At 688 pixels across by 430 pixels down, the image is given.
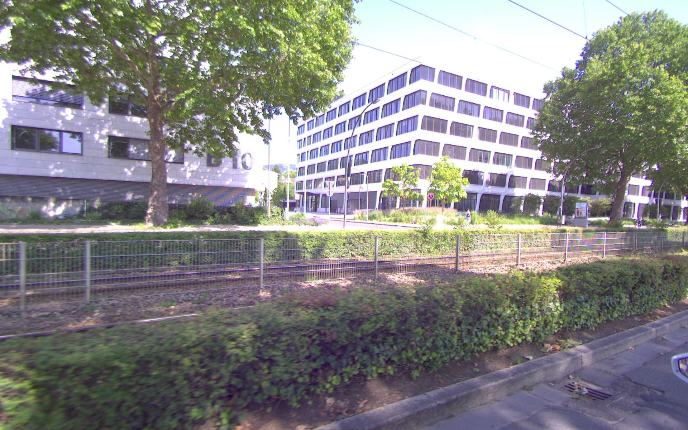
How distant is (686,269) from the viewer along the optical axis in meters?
6.43

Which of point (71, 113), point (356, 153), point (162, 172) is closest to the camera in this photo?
point (162, 172)

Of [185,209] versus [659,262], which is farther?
[185,209]

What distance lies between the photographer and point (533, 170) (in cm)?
6606

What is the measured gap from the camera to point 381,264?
8921 millimetres

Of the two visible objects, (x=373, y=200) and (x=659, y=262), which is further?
(x=373, y=200)

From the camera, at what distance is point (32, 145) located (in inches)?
1139

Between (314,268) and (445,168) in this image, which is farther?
(445,168)

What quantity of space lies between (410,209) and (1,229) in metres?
34.6

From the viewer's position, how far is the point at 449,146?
55247 millimetres

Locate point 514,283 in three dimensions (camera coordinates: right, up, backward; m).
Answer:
(1.86, -0.70, -3.90)

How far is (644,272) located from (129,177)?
3140cm

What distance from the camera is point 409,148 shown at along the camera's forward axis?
174ft

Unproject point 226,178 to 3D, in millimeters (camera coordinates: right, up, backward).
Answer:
(-10663, 3360, -31397)

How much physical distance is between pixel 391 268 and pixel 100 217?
63.4 feet

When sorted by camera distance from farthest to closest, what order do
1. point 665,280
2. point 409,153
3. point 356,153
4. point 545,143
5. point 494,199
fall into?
point 356,153 > point 494,199 > point 409,153 > point 545,143 > point 665,280

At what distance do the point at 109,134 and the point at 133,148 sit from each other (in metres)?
1.83

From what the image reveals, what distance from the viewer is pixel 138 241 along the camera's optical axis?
26.7 feet

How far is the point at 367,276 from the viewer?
7450 millimetres

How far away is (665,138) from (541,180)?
1233 inches

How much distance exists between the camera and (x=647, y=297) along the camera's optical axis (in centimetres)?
549

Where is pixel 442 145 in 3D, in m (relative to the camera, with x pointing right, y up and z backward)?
(14.84, 10.76, -54.79)

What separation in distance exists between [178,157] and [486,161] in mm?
48184
